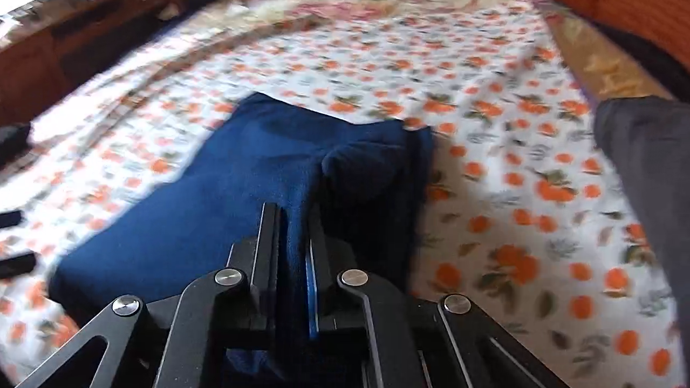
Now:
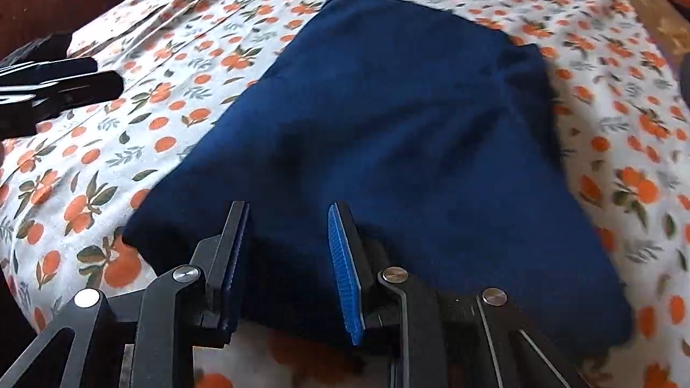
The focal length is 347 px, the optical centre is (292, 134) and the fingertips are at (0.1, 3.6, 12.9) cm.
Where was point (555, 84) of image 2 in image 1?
[443, 166]
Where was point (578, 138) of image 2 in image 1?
[451, 224]
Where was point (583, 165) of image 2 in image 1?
[448, 253]
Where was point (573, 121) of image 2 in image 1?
[452, 204]
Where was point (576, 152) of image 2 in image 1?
[441, 240]
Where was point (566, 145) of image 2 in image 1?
[430, 235]
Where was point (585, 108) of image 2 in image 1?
[471, 187]
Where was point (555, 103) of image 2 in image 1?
[434, 189]
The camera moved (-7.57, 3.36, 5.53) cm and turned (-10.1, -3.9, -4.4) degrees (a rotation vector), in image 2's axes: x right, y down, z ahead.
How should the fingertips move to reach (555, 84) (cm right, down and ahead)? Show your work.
Match in image 1: (443, 166)
Lens distortion: too large to triangulate
Depth ~ 23.5 cm
Right of the camera ~ 23.1 cm
Down from the camera ~ -4.4 cm
Offset = (right, down, depth) - fingertips = (23.1, -4.4, 23.5) - (0.1, 3.6, 12.9) = (23.0, -8.0, 10.6) cm
Between the fingers? no
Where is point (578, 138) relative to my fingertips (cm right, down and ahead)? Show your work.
Match in image 1: (451, 224)
Lens distortion: too large to triangulate
Depth ~ 18.6 cm
Right of the camera ~ 20.7 cm
Down from the camera ~ 0.3 cm
Offset = (right, down, depth) - fingertips = (20.7, 0.3, 18.6) - (0.1, 3.6, 12.9) = (20.6, -3.3, 5.7) cm
Between the fingers? no
